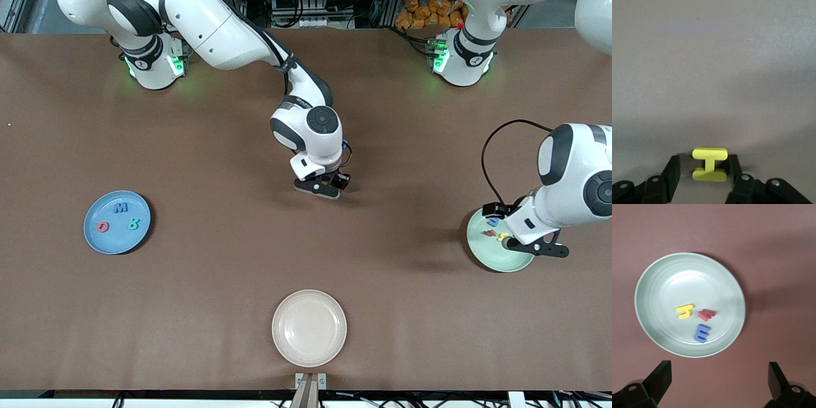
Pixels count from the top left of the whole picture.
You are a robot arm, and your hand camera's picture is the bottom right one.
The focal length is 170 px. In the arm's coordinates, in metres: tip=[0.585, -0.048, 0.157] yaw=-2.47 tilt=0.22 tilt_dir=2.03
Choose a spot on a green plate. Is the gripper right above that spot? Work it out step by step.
Green plate: at (652, 280)
Spot straight below the gripper: (728, 315)
Offset right in the image ≈ -0.133 m
Offset up in the image ≈ 0.069 m
Image right, in the arm's axes = (cos(yaw), sin(yaw)) = (cos(-2.47), sin(-2.47)) = (-0.783, -0.622)
Image up, in the arm's axes = (-sin(yaw), cos(yaw)) = (0.622, -0.783)
Move = offset right × image right + offset up × image up = -0.133 × (-0.783, -0.622) + 0.069 × (0.622, -0.783) = (0.147, 0.029) m
New position = tip + move = (0.585, -0.048) + (0.147, 0.029) = (0.732, -0.019) m
Distance to move = √(0.147² + 0.029²) = 0.150 m
Lined up (within 0.02 m)? 0.150 ≥ 0.02, so no
